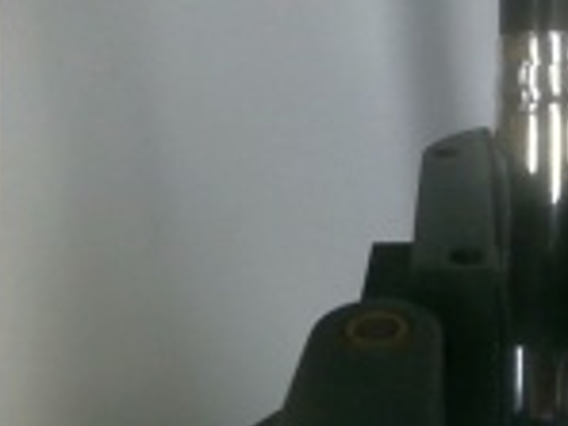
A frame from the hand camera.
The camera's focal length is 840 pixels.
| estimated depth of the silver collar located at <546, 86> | 8.0 cm |
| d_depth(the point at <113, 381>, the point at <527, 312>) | 9.8 cm |
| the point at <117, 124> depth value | 18.8 cm |
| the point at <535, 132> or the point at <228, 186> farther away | the point at <228, 186> |
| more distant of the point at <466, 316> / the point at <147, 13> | the point at <147, 13> |
